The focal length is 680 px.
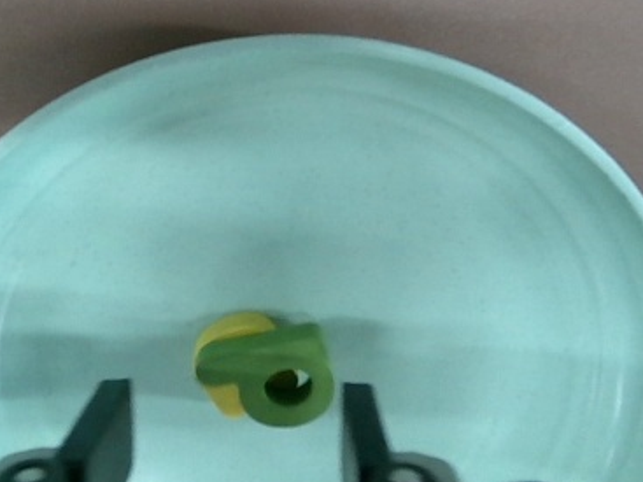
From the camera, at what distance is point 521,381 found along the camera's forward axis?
0.19 metres

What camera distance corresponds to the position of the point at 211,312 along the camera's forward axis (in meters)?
0.18

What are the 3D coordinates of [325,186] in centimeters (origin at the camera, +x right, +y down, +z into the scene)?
(0.1, -1.4, 16.8)

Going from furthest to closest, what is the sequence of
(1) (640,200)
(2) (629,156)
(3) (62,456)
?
(2) (629,156), (1) (640,200), (3) (62,456)

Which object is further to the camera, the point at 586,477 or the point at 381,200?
the point at 586,477

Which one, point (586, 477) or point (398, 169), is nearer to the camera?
point (398, 169)

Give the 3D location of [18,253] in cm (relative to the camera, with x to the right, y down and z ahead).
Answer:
(-7.5, 0.3, 16.4)

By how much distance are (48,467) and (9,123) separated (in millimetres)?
83

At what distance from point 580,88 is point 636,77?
0.01 metres

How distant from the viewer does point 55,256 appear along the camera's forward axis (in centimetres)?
16.8

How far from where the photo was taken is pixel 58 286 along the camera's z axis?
172mm

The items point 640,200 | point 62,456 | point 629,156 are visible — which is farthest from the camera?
point 629,156

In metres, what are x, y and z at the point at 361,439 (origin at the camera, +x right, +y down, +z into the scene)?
(0.008, 0.038, 0.135)

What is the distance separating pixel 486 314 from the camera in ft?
0.61

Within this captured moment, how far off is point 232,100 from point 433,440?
0.11 m

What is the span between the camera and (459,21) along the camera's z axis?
0.16 meters

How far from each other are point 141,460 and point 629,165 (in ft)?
0.51

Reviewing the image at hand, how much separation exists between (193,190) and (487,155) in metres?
0.07

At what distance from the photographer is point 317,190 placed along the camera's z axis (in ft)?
0.55

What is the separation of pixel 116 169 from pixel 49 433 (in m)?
0.08

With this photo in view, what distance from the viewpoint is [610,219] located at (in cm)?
16.3

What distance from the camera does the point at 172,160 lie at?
162 mm
